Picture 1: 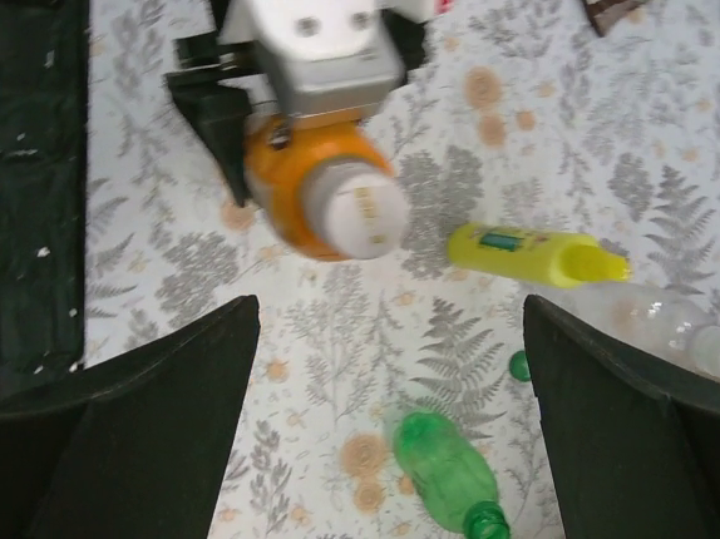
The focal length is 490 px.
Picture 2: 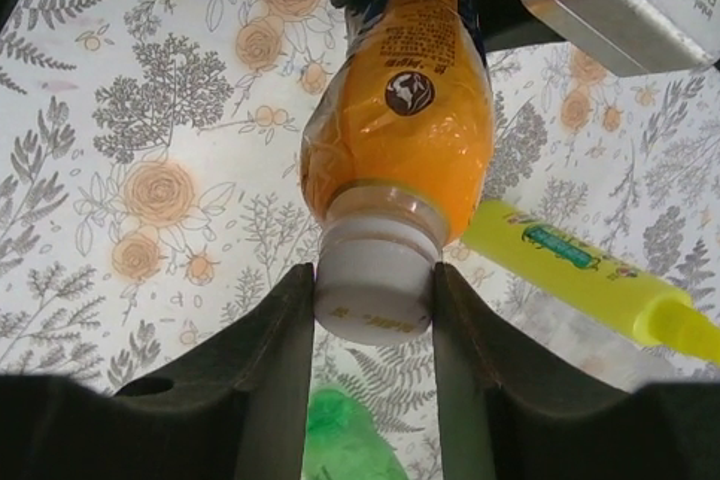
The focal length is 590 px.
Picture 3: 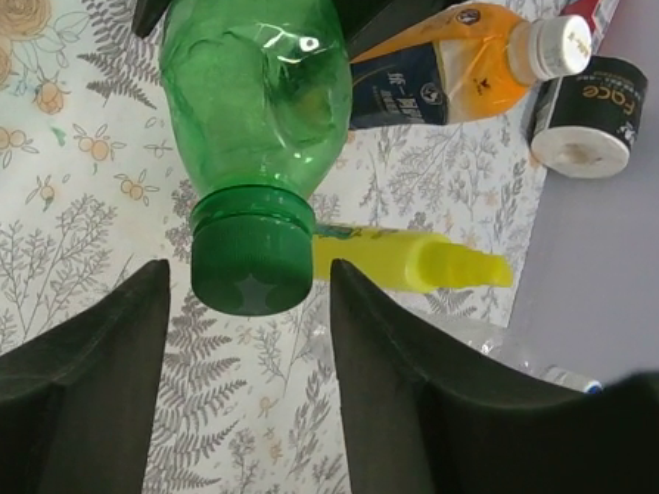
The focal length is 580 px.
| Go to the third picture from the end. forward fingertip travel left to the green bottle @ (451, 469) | 3 cm |
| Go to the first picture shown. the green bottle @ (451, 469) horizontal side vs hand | Right |
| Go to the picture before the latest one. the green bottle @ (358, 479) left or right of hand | Left |
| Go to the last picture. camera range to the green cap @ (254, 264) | 13 cm |
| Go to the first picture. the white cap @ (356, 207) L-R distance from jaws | 1 cm left |
